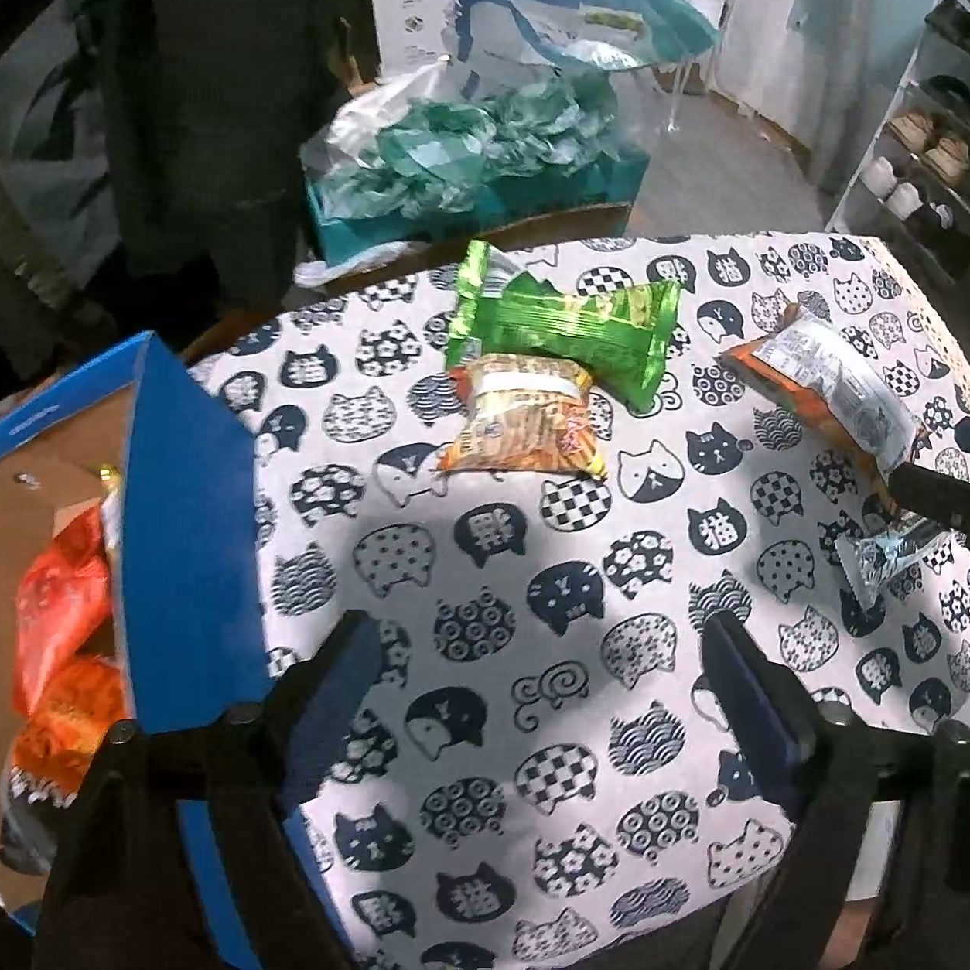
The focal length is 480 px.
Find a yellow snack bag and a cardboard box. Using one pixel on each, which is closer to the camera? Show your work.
Yellow snack bag: pixel (530, 420), depth ≈ 23.1 cm
Cardboard box: pixel (190, 647), depth ≈ 13.9 cm
Depths: 13.9 < 23.1
Answer: cardboard box
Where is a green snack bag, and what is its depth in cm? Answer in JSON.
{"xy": [616, 333], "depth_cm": 24.5}
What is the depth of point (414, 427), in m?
0.27
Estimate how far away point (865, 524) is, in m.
0.27
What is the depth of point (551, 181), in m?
0.38
